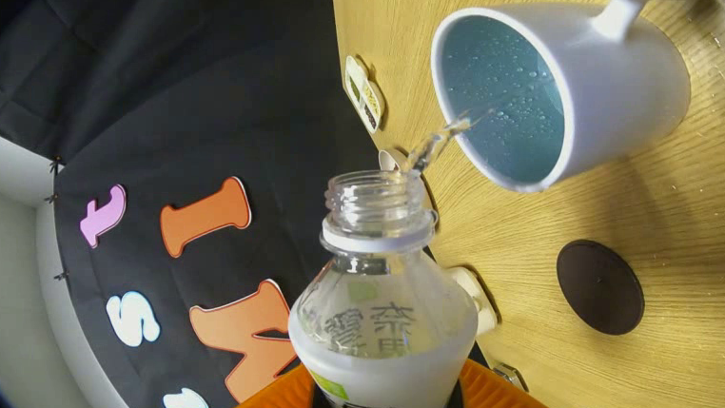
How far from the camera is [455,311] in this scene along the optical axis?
0.09 meters

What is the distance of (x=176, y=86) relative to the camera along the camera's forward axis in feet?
3.19

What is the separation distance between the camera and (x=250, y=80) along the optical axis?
3.080ft

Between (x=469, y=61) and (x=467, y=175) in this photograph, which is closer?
(x=469, y=61)

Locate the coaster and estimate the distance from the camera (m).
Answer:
(599,287), 0.192 m

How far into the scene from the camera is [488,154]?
0.434 feet

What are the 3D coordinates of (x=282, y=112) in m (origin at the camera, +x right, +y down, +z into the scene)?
(-0.246, -0.319, 0.891)

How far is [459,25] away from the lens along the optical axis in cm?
9.7

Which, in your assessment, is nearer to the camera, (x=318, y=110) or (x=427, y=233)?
(x=427, y=233)

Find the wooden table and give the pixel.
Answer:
[724, 253]

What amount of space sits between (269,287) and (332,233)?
2.414 ft

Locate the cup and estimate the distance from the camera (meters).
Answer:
[562, 91], 0.066 meters

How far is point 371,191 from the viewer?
0.274 ft

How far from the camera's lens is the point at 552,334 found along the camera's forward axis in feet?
0.98

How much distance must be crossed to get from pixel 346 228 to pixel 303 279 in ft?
2.31

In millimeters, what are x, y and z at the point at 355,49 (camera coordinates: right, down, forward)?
(-20, -347, 543)

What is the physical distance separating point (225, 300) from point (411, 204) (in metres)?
0.81

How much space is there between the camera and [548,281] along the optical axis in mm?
277

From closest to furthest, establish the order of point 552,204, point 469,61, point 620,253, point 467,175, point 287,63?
point 469,61
point 620,253
point 552,204
point 467,175
point 287,63

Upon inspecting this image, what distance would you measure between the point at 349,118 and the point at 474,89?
30.30 inches

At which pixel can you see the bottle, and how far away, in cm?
[382,329], 7.9 cm
